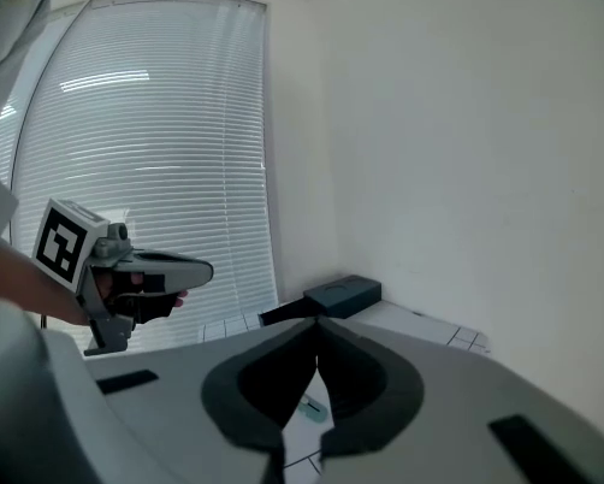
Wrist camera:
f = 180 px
1. depth from camera for the surface at <474, 237>
Roughly is fine. Don't use digits.
Twelve inches.
2. depth from camera for the surface at <391, 167>
Roughly is fine. Don't use digits.
Nineteen inches.
3. depth from camera for the surface at <413, 158>
Roughly is fine. Don't use digits.
Sixteen inches.
